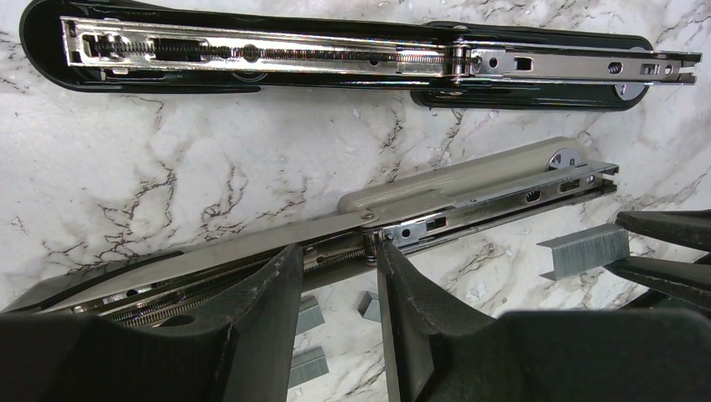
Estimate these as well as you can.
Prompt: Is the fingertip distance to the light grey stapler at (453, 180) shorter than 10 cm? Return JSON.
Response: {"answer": true}

